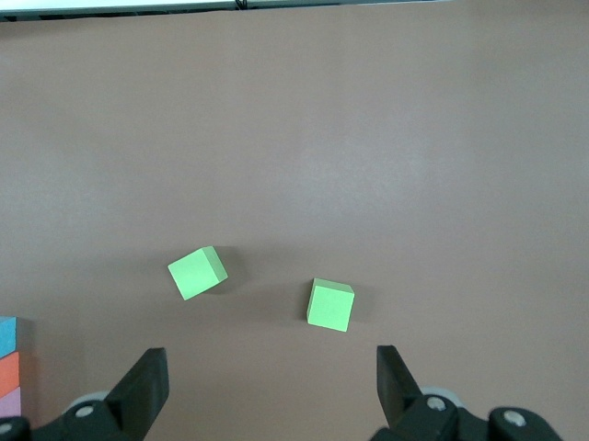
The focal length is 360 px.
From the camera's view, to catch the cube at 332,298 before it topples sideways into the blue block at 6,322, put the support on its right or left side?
left
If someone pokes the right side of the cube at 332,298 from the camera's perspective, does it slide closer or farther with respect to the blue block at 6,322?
closer
